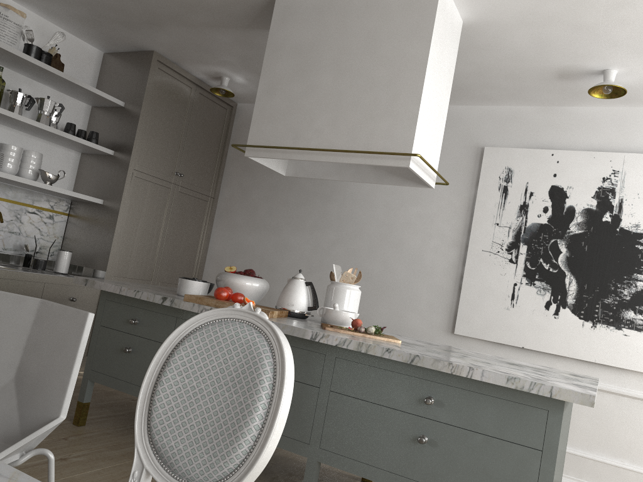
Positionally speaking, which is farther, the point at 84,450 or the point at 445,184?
the point at 445,184

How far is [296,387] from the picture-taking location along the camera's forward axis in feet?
7.33

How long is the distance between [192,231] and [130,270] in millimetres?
717

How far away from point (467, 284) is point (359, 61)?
181 cm

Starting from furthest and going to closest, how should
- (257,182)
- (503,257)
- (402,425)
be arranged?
(257,182) → (503,257) → (402,425)

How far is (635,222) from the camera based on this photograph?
3.39 m

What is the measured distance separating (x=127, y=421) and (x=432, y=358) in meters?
1.85

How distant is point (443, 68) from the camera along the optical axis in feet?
8.85

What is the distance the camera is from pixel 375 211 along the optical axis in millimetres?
4232

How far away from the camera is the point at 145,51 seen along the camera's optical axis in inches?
163

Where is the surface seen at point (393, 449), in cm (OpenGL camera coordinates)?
(26, -75, -202)

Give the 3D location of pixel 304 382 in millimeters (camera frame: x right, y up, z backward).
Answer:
(-69, -565, -2221)

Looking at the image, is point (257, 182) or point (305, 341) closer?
point (305, 341)

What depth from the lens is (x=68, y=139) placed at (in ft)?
12.5

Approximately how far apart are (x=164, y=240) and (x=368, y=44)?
2.51m

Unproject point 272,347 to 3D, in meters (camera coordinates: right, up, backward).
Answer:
(-0.10, -0.22, -1.15)

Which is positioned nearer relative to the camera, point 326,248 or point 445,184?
point 445,184

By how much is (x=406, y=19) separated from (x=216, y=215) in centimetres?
280

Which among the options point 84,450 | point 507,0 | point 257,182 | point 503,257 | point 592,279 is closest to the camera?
point 84,450

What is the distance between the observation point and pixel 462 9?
9.09 feet

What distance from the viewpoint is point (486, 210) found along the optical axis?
3814 mm

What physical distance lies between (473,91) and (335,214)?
1.37 m

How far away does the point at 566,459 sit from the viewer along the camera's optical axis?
3.38 meters
